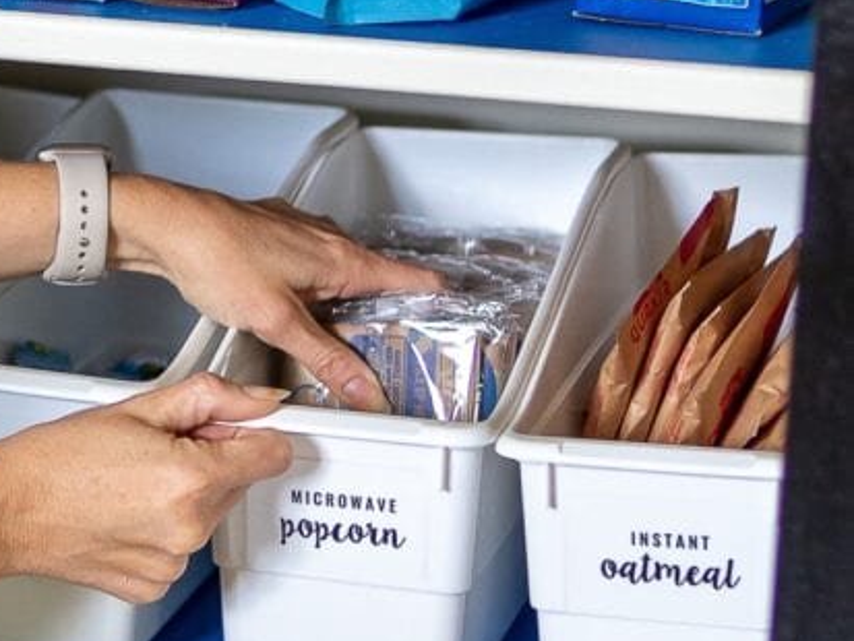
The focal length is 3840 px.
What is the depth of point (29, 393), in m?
1.636
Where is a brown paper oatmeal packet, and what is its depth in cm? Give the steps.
Position in the image: (650, 309)
Opposite edges: (586, 433), (730, 187)
Apparent span = √((730 − 586)² + (433 − 187)²) = 285 px
True span ≈ 12.0 cm
Distance from the camera = focal length × true span / apparent span = 3840 × 12.0 / 285 = 161.7 cm
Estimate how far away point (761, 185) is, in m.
1.770
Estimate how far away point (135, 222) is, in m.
1.653
